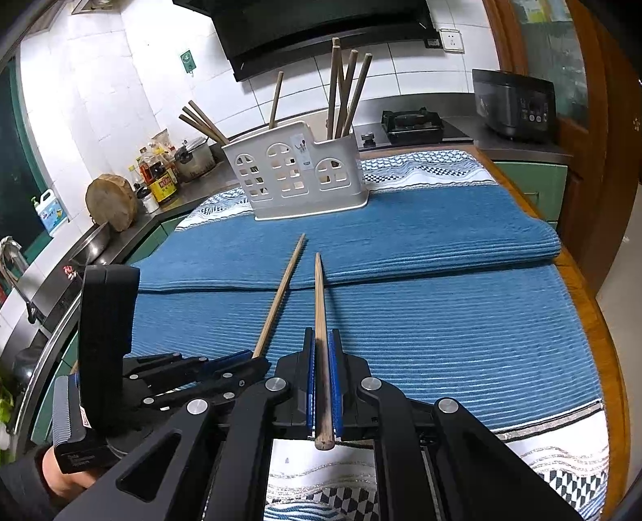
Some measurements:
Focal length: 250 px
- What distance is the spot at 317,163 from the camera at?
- 31.9 centimeters.
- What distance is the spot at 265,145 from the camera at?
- 31.3 centimeters.
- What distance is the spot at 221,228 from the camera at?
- 44.0 centimeters.
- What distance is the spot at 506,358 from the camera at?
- 14.2 centimeters.
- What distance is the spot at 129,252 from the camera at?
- 74.8 centimeters.
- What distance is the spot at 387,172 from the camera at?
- 43.2 centimeters.
